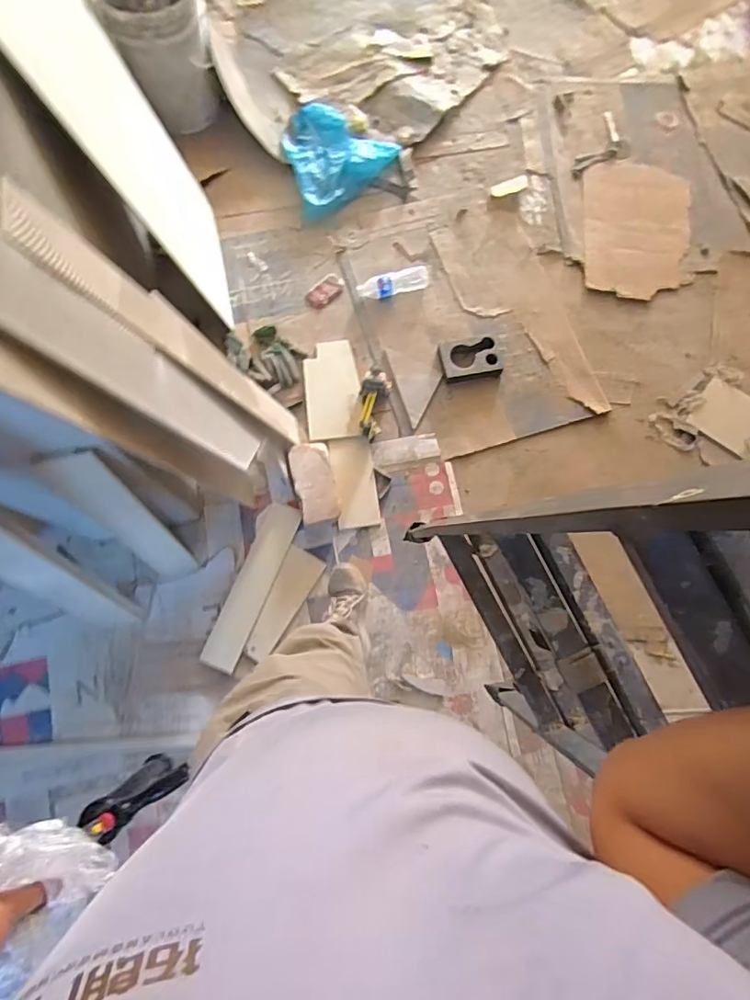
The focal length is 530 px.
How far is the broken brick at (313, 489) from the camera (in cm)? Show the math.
Endpoints: (303, 443), (322, 523)
True size ≈ 23.3 cm
Apparent size = √((322 − 303)² + (523 − 443)²) = 82 px
Distance from the camera = focal length × true size / apparent size = 530 × 23.3 / 82 = 150.6 cm
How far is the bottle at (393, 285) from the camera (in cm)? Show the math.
Endpoints: (357, 293), (429, 275)
True size ≈ 23.8 cm
Apparent size = √((429 − 357)² + (293 − 275)²) = 74 px
Distance from the camera = focal length × true size / apparent size = 530 × 23.8 / 74 = 170.5 cm
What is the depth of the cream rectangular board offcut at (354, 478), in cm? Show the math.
Endpoints: (347, 438), (361, 529)
True size ≈ 26.8 cm
Apparent size = √((361 − 347)² + (529 − 438)²) = 92 px
Distance from the camera = focal length × true size / apparent size = 530 × 26.8 / 92 = 154.4 cm
